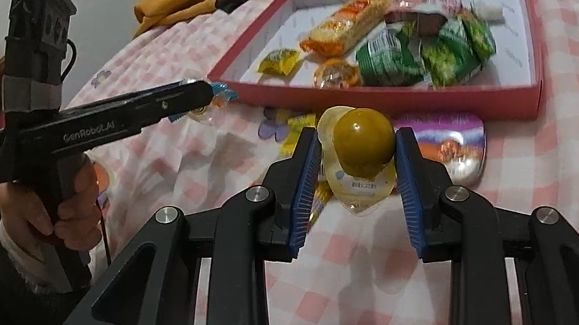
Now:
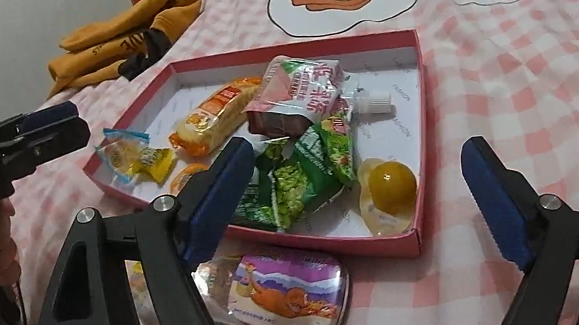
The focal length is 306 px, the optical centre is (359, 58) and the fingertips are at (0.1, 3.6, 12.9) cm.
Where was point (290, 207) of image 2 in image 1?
[445, 76]
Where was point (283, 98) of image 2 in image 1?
[419, 3]
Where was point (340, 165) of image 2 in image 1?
[483, 44]
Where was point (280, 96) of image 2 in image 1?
[415, 1]
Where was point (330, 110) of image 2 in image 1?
[458, 13]
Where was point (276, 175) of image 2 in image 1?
[425, 56]
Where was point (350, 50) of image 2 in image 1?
out of view
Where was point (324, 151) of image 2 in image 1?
[468, 34]
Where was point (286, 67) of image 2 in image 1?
out of view
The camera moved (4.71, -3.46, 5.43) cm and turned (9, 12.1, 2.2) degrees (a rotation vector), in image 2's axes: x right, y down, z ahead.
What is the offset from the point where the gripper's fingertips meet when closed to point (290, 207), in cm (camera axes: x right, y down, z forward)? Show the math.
Match in image 1: (445, 76)
Lens distortion: too large to triangulate
Depth: about 13.9 cm
Right of the camera: about -3.5 cm
Down from the camera: about 7.6 cm
Offset = (right, down, depth) - fingertips = (-3.5, 7.6, 13.9) - (0.1, 3.6, 12.9) = (-3.6, 4.0, 1.0) cm
Between the fingers? no
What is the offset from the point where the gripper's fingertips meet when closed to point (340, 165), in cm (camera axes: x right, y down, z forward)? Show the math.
Match in image 1: (483, 44)
Lens distortion: too large to triangulate
Depth: about 14.9 cm
Right of the camera: about -1.0 cm
Down from the camera: about 5.5 cm
Offset = (right, down, depth) - fingertips = (-1.0, 5.5, 14.9) - (0.1, 3.6, 12.9) = (-1.1, 1.9, 2.0) cm
Between the fingers? no
